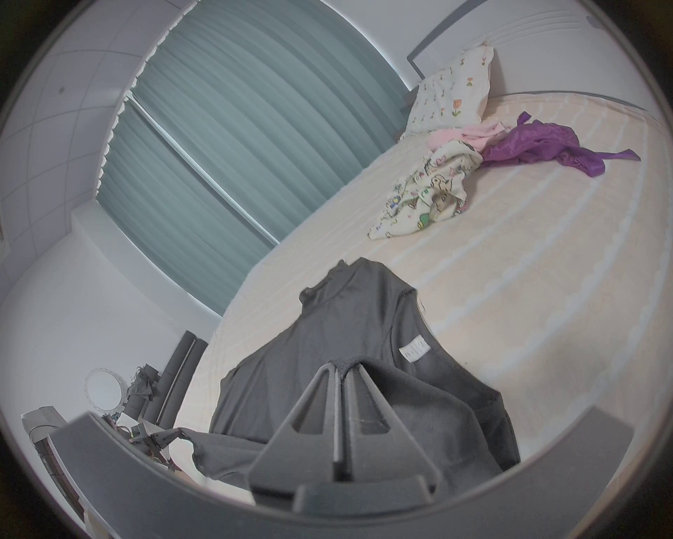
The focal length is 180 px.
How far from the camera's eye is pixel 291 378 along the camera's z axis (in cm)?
29.2

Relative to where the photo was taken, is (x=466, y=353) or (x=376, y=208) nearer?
(x=466, y=353)

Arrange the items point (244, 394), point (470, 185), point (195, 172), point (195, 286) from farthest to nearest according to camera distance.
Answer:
point (195, 286), point (195, 172), point (244, 394), point (470, 185)

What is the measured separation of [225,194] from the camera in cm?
145.8

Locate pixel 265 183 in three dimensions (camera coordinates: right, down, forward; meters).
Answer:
(-0.615, -0.758, 1.443)

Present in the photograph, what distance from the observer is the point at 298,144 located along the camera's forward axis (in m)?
1.287

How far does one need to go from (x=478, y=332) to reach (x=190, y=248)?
241.0 centimetres

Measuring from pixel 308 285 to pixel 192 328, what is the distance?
2446mm

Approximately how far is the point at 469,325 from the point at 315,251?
21.99 inches

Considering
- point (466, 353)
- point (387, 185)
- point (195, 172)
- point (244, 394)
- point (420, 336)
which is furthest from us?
point (195, 172)

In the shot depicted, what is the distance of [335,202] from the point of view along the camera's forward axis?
1.011m

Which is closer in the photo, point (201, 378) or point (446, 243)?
point (446, 243)

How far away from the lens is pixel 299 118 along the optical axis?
1.170 meters

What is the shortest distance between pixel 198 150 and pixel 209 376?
5.836 feet

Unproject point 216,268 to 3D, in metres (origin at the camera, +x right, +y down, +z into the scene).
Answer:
(-1.399, -0.017, 1.895)

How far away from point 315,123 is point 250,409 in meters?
1.706

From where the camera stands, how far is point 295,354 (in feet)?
1.103

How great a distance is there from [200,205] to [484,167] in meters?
2.090

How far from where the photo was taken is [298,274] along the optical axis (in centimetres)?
63.6

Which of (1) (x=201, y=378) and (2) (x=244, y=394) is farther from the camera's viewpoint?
(1) (x=201, y=378)

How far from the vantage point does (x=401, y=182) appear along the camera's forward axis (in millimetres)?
509

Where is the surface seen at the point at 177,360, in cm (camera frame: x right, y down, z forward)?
(-185.5, 106.3, 156.8)

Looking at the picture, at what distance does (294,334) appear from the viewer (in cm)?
38.4
